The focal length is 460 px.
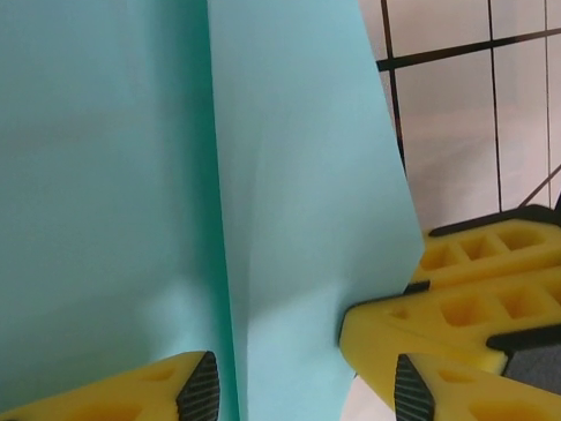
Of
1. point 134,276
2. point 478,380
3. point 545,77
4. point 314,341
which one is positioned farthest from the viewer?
point 545,77

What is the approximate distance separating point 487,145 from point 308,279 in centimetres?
16.3

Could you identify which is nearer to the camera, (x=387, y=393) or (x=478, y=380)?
(x=478, y=380)

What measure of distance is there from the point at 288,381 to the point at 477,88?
0.17m

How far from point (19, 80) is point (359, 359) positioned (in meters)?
0.10

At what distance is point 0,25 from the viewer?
0.254 feet

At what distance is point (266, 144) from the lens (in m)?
0.11

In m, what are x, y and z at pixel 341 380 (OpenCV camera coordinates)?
(0.018, 0.049, 0.131)

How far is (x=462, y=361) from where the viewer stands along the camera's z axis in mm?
94

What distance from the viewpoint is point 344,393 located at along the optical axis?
0.14m

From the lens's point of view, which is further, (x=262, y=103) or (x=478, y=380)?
(x=262, y=103)

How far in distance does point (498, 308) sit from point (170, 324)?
7.5 centimetres

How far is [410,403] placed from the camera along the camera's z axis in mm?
83

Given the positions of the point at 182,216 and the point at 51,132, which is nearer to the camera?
the point at 51,132

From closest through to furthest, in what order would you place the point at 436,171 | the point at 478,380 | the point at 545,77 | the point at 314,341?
the point at 478,380, the point at 314,341, the point at 436,171, the point at 545,77

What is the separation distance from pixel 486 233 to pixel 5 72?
0.392ft

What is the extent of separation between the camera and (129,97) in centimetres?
9.4

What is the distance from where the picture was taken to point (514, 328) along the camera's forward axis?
96mm

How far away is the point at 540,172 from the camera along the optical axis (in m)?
0.30

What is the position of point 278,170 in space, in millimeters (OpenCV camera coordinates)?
(0, -9, 108)

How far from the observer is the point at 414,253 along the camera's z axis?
0.12 m

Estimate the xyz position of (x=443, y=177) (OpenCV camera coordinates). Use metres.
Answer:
(0.072, -0.015, 0.199)

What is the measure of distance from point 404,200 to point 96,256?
0.07 meters
